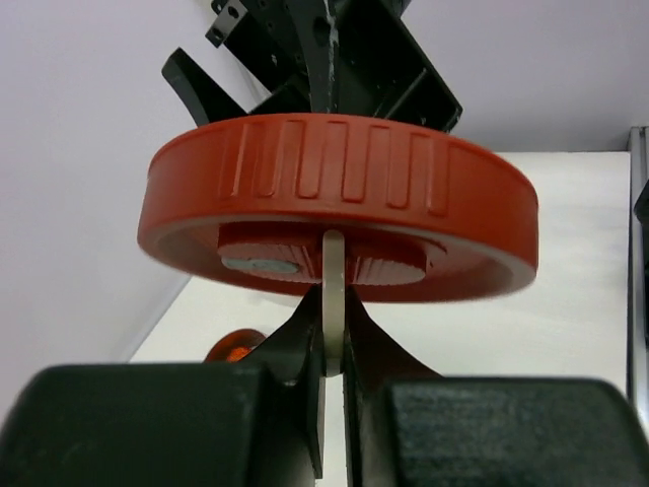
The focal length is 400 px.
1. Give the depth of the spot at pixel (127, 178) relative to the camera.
66.4 cm
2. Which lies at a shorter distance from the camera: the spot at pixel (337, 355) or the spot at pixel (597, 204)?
The spot at pixel (337, 355)
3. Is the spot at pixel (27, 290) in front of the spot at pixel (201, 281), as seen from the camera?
Yes
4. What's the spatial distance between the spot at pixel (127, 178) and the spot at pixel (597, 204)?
74.9 cm
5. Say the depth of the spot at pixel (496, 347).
49.4 cm
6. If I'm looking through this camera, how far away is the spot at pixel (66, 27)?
56.4 cm
